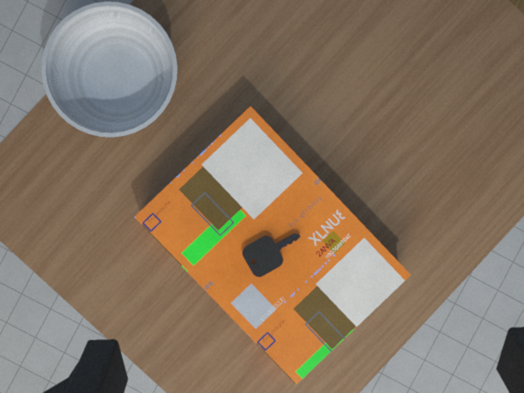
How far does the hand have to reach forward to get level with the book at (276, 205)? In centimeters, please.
19.7 centimeters
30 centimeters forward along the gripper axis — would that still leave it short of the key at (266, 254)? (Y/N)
N
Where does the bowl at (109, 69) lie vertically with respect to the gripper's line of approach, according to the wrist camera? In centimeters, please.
Up 1.8 centimeters
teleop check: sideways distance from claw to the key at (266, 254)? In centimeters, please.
Left 1.0 centimeters
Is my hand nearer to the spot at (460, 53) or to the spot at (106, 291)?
The spot at (106, 291)
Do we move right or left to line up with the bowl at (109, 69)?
Left
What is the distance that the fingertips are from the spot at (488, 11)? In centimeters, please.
33.7 centimeters
